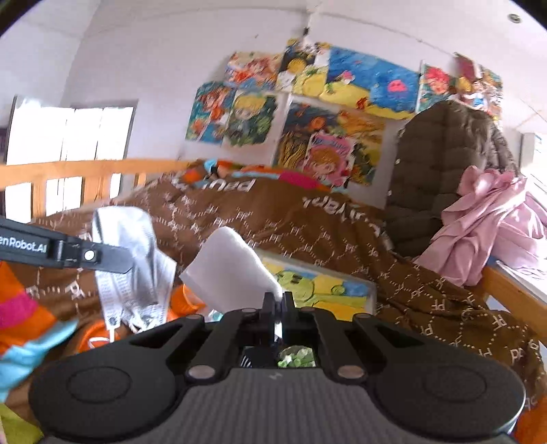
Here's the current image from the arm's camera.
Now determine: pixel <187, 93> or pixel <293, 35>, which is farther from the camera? Of pixel <187, 93> and pixel <293, 35>, the one sitting further away is pixel <187, 93>.
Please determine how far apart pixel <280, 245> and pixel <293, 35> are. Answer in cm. The vector from pixel <280, 245> to pixel <293, 35> has a length of 123.9 centimetres.
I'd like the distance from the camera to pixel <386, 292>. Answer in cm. From the viewpoint of this photo, pixel <386, 292> is 58.4 centimetres away.
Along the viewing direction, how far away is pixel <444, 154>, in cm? Looking through the camera, pixel <444, 154> is about 72.2 centimetres away.
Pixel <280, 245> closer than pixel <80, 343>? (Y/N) N
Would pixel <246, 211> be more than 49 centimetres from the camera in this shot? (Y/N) Y
